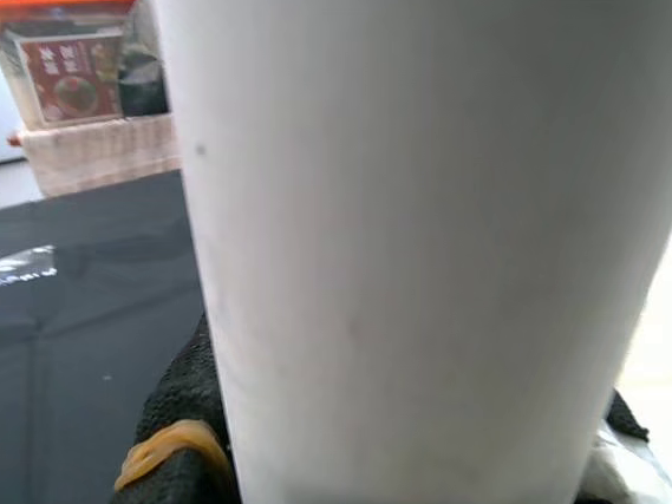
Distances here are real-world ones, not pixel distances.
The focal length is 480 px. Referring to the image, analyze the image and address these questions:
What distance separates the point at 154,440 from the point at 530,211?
0.180 feet

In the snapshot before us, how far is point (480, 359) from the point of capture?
0.166 ft

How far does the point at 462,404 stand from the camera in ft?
0.17

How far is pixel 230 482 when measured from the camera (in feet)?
0.22

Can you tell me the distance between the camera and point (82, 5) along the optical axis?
3.285 ft

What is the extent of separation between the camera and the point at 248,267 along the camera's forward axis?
51mm

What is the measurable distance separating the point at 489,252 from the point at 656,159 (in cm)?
1.8

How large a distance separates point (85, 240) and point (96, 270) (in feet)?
0.26

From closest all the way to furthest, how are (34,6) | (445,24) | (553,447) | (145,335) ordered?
(445,24) < (553,447) < (145,335) < (34,6)

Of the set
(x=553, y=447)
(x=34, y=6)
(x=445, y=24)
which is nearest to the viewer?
(x=445, y=24)

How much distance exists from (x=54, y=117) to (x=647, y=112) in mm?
1257

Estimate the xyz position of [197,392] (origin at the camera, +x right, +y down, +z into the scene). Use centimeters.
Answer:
(-2.0, 2.0, 6.8)

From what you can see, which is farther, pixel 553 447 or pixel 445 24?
pixel 553 447

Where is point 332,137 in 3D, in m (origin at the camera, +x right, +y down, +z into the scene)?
(0.000, -0.010, 0.042)

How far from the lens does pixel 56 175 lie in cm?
108.1

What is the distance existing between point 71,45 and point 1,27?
0.13m

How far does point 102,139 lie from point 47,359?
89.1 cm

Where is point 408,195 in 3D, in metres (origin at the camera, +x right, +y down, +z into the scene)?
(0.006, -0.005, 0.043)

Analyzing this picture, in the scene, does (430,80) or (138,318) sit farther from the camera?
(138,318)

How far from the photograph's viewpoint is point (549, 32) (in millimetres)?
38

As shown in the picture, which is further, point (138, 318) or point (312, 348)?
point (138, 318)

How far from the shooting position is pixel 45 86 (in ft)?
3.39

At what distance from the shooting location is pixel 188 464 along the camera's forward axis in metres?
0.06
